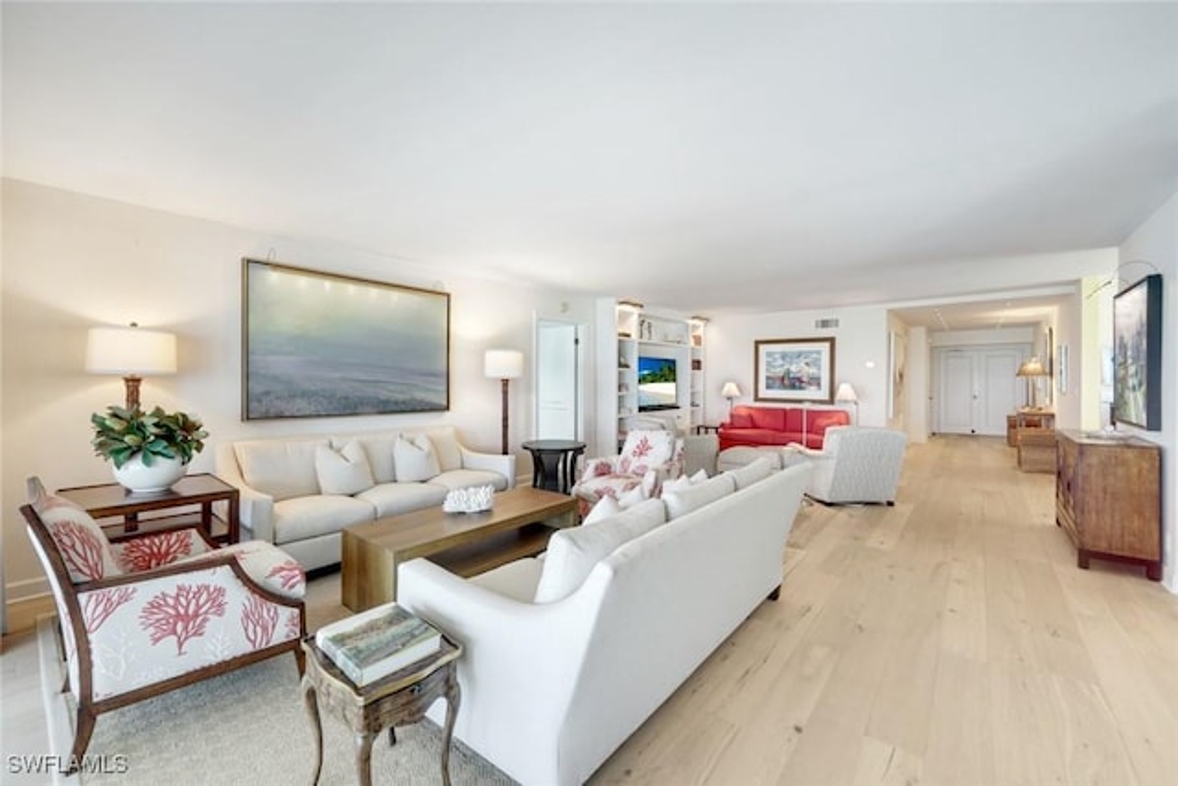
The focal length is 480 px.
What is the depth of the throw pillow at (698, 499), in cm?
196.4
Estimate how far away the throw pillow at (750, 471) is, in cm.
245.5
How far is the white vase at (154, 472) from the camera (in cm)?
256.2
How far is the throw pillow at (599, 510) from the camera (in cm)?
188.6
